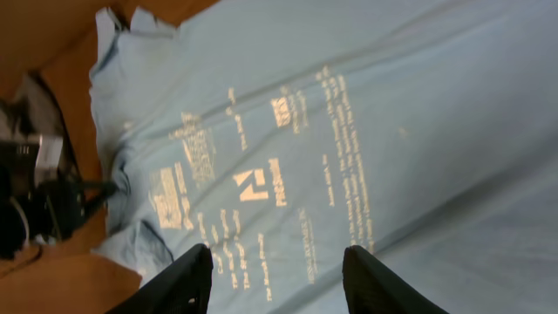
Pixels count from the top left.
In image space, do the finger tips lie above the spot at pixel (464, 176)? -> No.
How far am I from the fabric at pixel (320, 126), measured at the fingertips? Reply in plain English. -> About 22.5 cm.
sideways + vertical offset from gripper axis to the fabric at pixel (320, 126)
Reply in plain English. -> It's 4.6 cm to the right and 2.7 cm down.
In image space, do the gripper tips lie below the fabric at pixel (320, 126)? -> Yes.
